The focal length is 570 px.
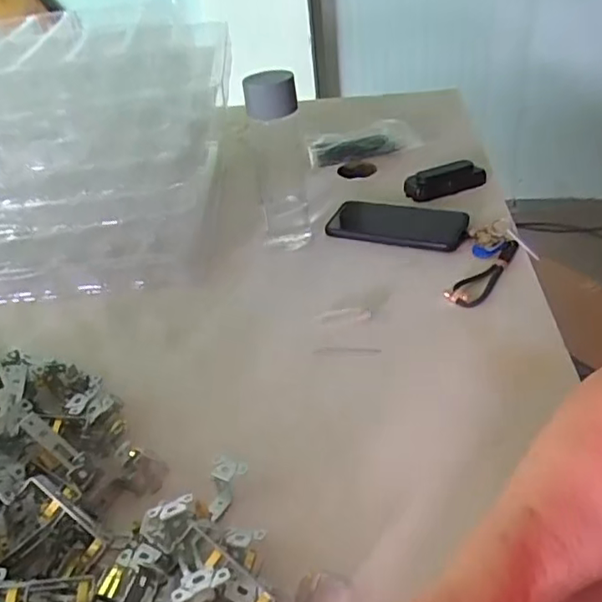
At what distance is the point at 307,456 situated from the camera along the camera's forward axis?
1.534 ft

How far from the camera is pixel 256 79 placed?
600mm

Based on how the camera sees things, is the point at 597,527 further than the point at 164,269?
No

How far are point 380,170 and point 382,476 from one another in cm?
56.9

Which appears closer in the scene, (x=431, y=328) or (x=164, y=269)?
(x=431, y=328)

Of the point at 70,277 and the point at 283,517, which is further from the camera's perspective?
the point at 70,277

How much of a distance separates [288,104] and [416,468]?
0.403 metres

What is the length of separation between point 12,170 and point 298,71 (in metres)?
1.442

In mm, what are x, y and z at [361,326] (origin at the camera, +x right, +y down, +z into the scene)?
(61, 26, 581)

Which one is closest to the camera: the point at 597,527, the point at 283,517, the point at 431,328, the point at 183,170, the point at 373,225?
the point at 597,527

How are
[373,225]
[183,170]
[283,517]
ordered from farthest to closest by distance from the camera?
[373,225] → [183,170] → [283,517]

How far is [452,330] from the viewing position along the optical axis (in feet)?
1.842

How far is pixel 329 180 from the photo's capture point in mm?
898

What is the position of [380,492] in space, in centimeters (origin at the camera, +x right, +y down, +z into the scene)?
(6.0, 14.6, 43.8)

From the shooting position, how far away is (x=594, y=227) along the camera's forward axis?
2.337 metres

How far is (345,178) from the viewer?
2.953ft

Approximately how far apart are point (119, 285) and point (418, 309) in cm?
34.2

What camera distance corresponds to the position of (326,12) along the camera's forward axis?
1.441 metres

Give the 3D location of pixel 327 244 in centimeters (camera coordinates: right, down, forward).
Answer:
(3.3, -7.2, 72.8)

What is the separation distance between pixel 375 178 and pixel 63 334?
520 mm

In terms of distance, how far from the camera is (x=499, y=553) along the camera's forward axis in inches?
11.70

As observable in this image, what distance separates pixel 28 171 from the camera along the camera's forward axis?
61.5 centimetres

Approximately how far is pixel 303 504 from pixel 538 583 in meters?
0.175
